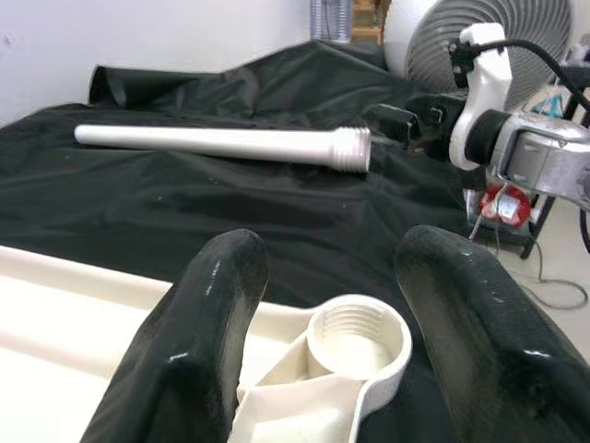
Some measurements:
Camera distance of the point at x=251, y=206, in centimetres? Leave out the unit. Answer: 33.8
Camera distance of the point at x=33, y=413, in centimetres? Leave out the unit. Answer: 19.2
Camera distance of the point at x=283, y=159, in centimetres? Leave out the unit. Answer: 41.1
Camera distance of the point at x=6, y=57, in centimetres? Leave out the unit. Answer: 48.4
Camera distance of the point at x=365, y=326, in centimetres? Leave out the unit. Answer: 21.0
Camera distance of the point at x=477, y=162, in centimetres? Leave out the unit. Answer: 30.1
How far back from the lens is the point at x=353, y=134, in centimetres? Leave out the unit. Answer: 40.0
